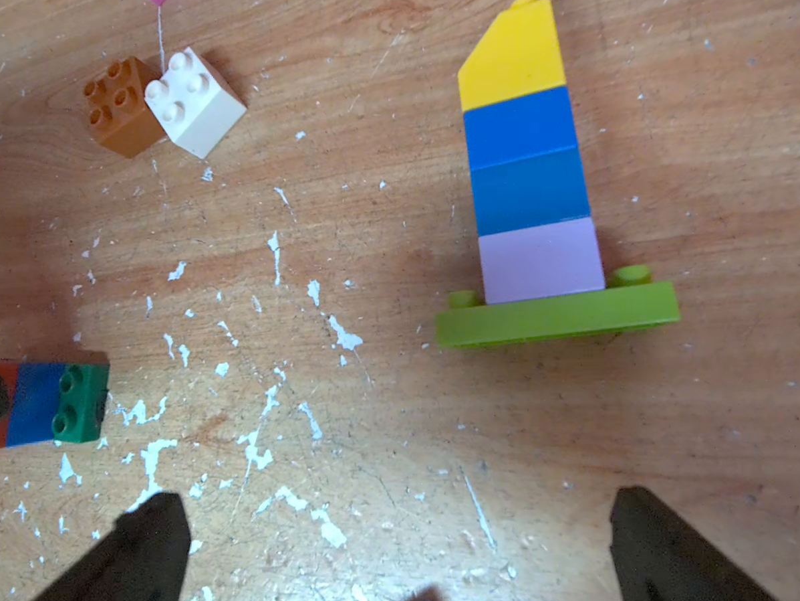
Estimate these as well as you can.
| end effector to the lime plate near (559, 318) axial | 41 millimetres. |
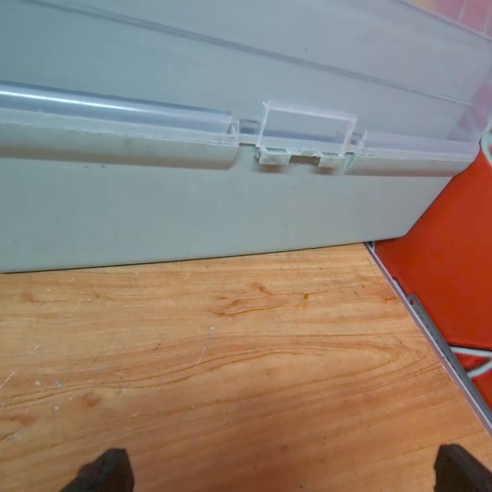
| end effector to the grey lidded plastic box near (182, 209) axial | 159 millimetres. |
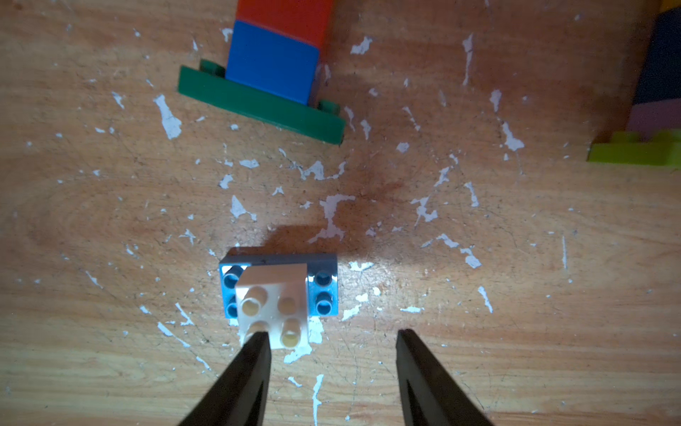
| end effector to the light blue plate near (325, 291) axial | 33 millimetres. |
